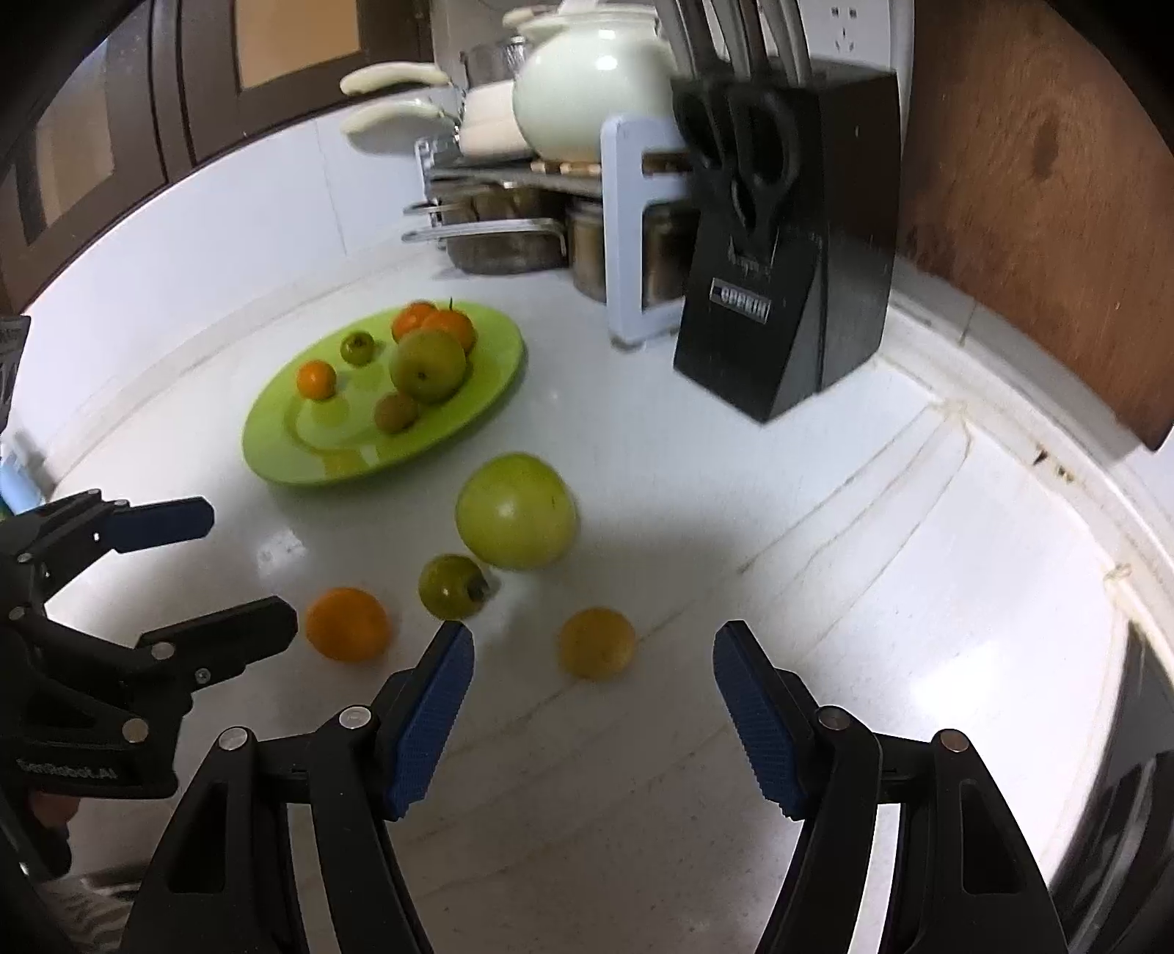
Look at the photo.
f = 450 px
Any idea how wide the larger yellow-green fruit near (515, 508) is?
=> 4.7 centimeters
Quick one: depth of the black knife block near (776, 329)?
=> 21.9 centimeters
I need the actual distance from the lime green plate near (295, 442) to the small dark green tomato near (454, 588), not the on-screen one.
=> 19.0 centimeters
